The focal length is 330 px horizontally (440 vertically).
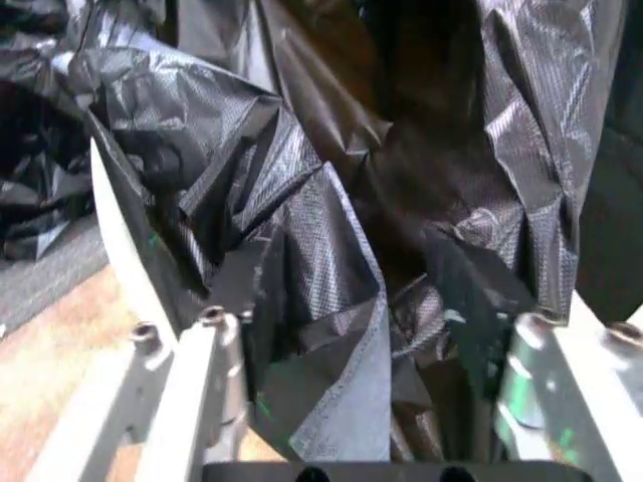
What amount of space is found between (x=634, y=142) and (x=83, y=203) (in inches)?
34.39

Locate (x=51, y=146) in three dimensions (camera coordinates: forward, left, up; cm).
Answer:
(68.1, 55.5, 15.7)

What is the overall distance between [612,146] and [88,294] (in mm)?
782

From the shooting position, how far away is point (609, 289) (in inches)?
11.93

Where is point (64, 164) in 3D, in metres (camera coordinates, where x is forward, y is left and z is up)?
(0.684, 0.530, 0.129)

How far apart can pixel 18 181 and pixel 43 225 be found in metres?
0.076

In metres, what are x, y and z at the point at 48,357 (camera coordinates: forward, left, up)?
(0.547, 0.451, -0.143)

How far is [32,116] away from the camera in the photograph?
65.9 centimetres

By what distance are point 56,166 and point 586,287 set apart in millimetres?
903

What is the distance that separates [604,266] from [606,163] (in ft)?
0.249

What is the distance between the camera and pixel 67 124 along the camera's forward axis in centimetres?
68.6

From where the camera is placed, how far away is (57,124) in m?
0.683

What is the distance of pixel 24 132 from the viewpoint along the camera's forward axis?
658mm

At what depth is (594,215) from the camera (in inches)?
11.66

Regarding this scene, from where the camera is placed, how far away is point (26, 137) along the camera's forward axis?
0.660 m

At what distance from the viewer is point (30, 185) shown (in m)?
0.657

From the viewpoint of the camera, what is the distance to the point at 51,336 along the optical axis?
0.570m

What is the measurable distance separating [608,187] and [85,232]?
0.872 metres
